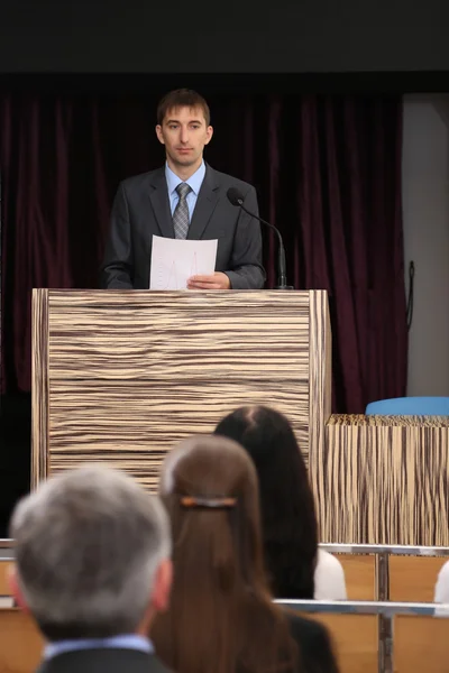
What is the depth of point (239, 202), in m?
6.355
